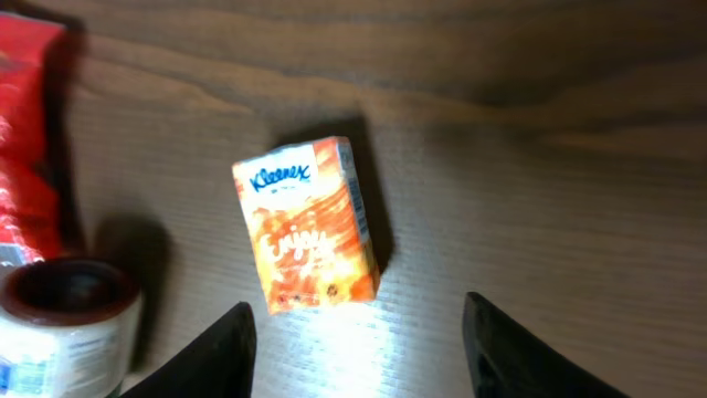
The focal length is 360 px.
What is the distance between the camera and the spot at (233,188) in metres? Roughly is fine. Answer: 0.20
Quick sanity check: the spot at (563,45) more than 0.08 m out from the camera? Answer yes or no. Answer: yes
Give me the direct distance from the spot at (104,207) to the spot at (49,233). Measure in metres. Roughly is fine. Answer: 0.03
